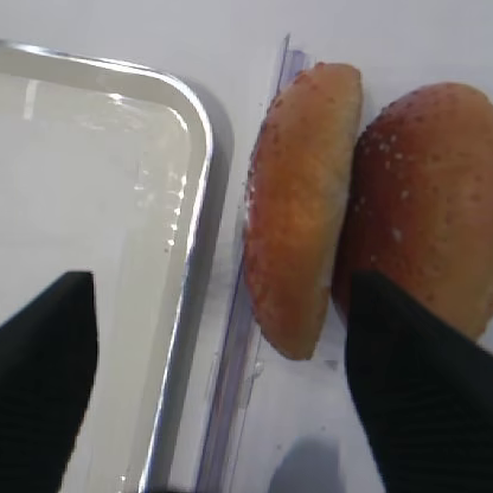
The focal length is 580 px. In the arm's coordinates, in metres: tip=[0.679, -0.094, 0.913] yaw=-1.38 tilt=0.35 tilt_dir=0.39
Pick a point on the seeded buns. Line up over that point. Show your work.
Seeded buns: pixel (439, 203)
Where the gripper would land: (239, 240)
Offset right in the picture ≈ 0.053 m
Offset up in the picture ≈ 0.022 m
Picture right, in the arm's axes = (cos(yaw), sin(yaw)) = (cos(-1.38), sin(-1.38)) = (0.190, -0.982)
Picture up, in the arm's axes = (-sin(yaw), cos(yaw)) = (0.982, 0.190)
Move = offset right × picture right + offset up × picture up = 0.053 × (0.190, -0.982) + 0.022 × (0.982, 0.190) = (0.032, -0.048) m
New position = tip + move = (0.679, -0.094) + (0.032, -0.048) = (0.711, -0.142) m
Distance to move = √(0.032² + (-0.048)²) = 0.058 m
Lined up before the move (within 0.02 m)? 0.058 ≥ 0.02, so no
